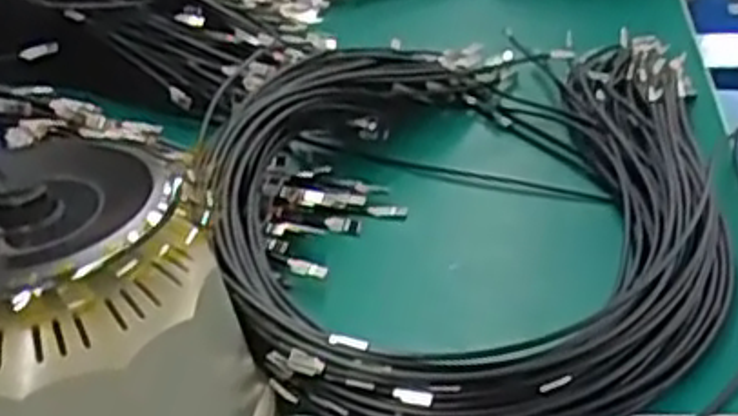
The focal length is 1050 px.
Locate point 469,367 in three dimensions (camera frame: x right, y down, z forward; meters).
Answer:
(0.045, 0.070, 0.463)

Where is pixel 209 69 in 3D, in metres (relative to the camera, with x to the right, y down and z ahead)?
(-0.124, -0.109, 0.839)

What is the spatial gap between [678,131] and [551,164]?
0.287 ft

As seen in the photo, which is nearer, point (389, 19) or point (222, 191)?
point (222, 191)

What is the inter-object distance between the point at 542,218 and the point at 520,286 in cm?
7.2

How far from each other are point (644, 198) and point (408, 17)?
47.7cm

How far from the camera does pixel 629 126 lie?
27.71 inches

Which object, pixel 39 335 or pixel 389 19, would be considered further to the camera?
pixel 389 19

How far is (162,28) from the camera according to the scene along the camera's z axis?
0.867 m

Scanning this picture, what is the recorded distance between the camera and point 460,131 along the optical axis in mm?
768

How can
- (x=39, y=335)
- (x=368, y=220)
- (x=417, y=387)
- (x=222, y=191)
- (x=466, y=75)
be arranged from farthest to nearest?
(x=466, y=75)
(x=368, y=220)
(x=222, y=191)
(x=417, y=387)
(x=39, y=335)

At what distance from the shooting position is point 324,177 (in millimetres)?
701

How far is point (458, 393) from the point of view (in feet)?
1.522

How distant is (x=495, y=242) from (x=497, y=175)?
77 mm

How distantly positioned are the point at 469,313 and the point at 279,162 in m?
0.185

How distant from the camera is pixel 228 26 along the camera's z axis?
872 millimetres

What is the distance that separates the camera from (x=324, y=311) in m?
0.605

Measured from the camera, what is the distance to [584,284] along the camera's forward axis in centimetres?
60.4

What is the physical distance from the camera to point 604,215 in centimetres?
64.8

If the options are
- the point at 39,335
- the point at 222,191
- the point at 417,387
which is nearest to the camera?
the point at 39,335

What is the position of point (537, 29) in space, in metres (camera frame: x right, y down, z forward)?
(0.172, -0.183, 1.063)

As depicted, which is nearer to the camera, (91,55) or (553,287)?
(553,287)

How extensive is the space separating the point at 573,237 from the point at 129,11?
44.5 centimetres
